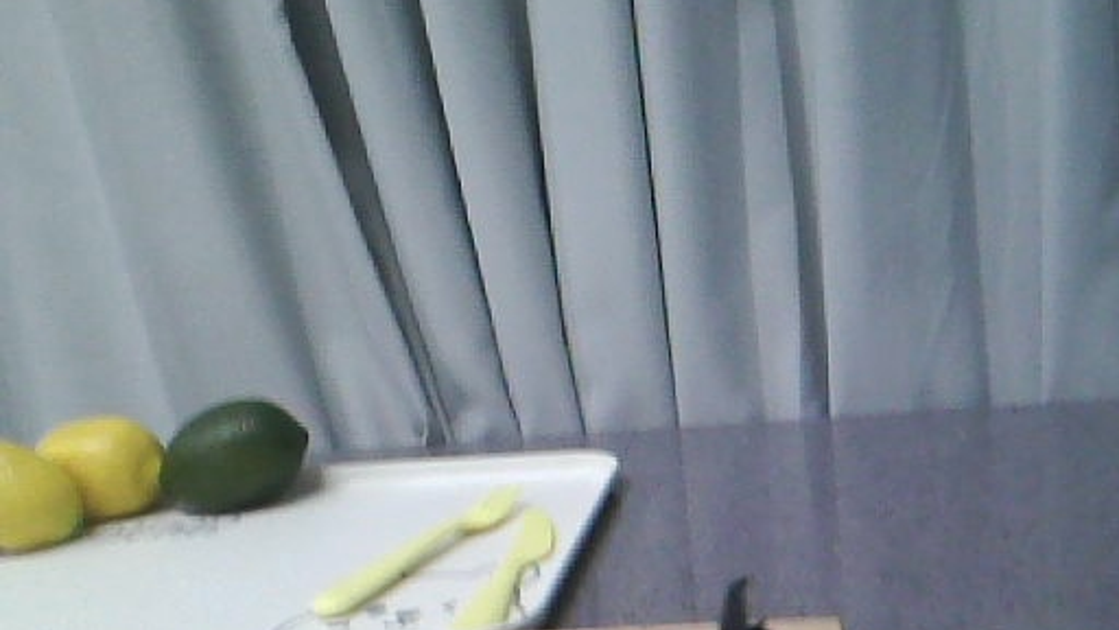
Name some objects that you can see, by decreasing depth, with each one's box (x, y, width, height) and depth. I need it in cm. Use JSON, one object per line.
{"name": "yellow lemon", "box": [35, 416, 129, 105], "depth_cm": 66.3}
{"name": "green avocado", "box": [162, 398, 146, 116], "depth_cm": 65.7}
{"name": "yellow plastic utensil", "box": [313, 486, 207, 131], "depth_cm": 51.1}

